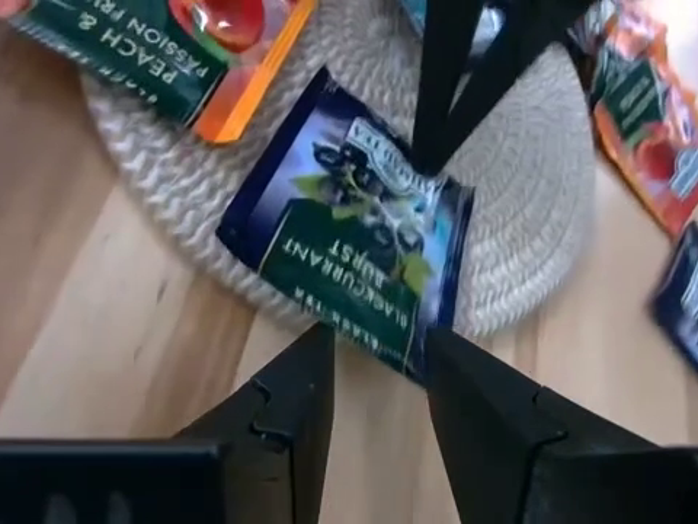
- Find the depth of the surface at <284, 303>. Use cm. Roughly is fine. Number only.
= 12
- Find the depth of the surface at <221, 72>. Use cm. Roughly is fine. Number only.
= 12
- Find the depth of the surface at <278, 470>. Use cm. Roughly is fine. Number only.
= 5
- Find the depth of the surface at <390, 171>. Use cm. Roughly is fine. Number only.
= 14
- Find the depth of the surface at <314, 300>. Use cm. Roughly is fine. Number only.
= 12
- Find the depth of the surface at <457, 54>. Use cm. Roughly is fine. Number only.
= 13
